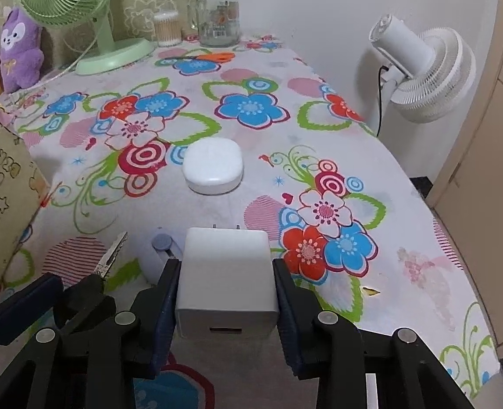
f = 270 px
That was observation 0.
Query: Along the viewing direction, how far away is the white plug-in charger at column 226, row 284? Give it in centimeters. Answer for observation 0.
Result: 10.0 centimetres
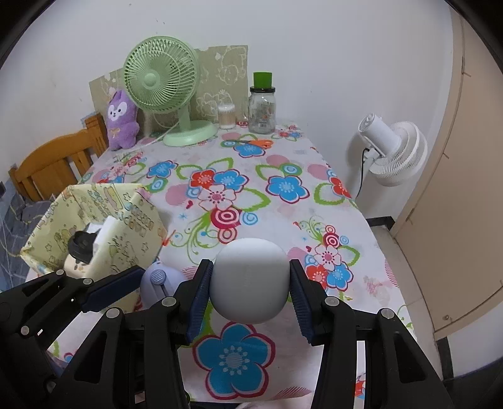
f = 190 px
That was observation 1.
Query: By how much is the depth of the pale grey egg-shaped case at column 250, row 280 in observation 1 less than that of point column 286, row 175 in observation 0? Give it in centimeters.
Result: 11.3 centimetres
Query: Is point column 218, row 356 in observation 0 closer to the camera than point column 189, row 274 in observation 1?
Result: yes
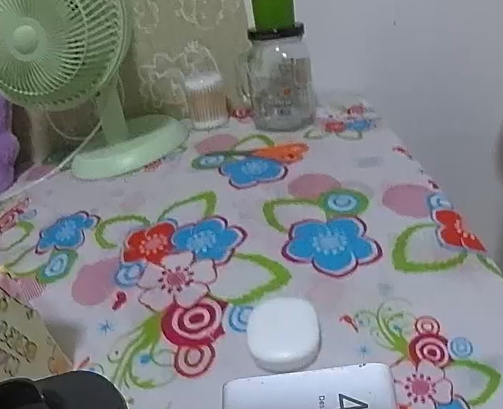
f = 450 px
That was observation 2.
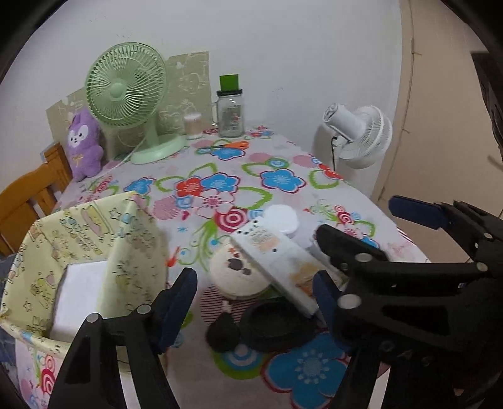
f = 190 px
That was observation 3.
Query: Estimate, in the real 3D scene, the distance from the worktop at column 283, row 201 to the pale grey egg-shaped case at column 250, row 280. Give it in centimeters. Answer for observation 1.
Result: 23.9 centimetres
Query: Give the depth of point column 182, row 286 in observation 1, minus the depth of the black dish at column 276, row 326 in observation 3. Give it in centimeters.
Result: -6.3 centimetres
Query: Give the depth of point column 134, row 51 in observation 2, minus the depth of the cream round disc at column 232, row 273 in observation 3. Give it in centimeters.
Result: 47.1 centimetres
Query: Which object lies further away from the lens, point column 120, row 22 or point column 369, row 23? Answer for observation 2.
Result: point column 369, row 23
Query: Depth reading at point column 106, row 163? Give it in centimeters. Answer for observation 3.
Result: 47.1 centimetres
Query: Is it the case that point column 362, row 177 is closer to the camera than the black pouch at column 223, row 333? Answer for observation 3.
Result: no
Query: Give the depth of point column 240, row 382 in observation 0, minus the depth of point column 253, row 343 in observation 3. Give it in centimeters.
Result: -3.2 centimetres
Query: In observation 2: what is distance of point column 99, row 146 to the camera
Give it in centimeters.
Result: 61.9 centimetres
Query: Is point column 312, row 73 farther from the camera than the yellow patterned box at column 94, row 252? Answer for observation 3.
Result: yes
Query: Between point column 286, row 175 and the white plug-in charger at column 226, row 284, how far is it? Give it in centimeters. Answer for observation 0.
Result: 13.3 centimetres
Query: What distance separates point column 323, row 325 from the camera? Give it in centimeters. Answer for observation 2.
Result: 29.0 centimetres
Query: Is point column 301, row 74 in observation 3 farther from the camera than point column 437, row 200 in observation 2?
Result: yes
